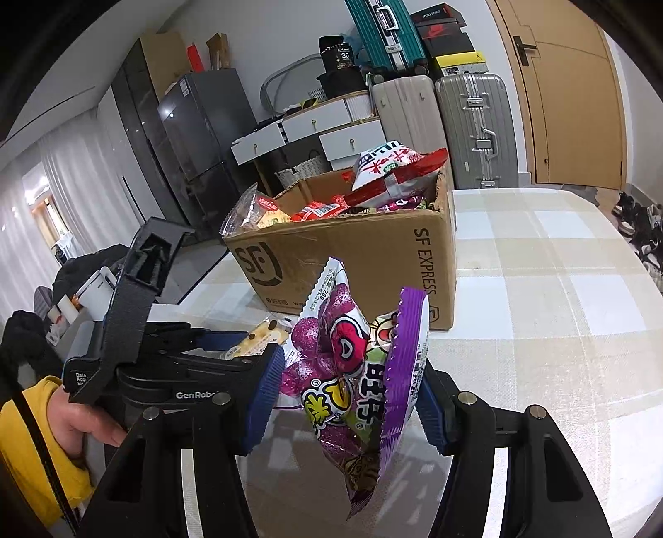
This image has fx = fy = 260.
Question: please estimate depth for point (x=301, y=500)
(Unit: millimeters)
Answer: That's 129 mm.

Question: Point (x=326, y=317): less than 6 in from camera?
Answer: Yes

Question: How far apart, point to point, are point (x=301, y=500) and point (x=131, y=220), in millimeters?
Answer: Straight line: 3802 mm.

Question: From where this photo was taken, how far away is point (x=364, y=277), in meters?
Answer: Maybe 0.208 m.

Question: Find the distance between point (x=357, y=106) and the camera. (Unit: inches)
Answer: 46.4 in.

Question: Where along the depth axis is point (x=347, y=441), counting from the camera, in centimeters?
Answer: Around 9.8 cm.

